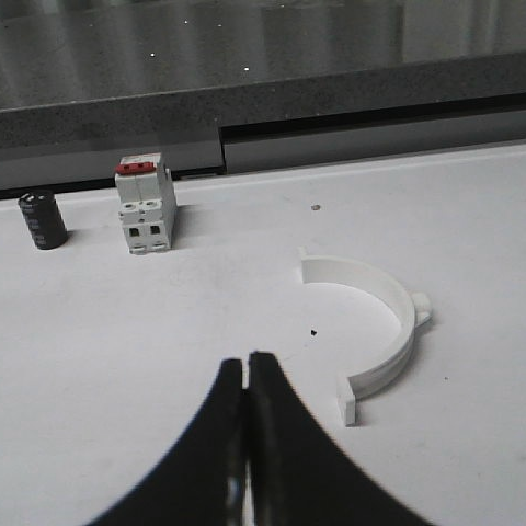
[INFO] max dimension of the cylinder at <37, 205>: 2.1 inches
